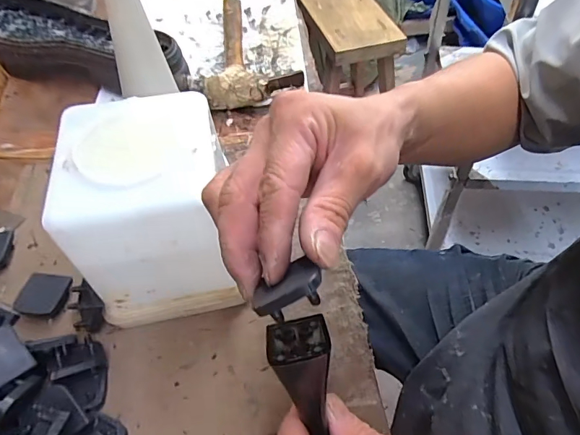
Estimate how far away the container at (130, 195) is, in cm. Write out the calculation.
Endpoints: (143, 96), (142, 325)
Actual size ≈ 16.8 cm
Size in pixels = √((143 - 142)² + (325 - 96)²) = 229 px
Focal length ≈ 420 px
Distance from the camera = focal length · actual size / size in pixels = 420 · 16.8 / 229 = 30.8 cm
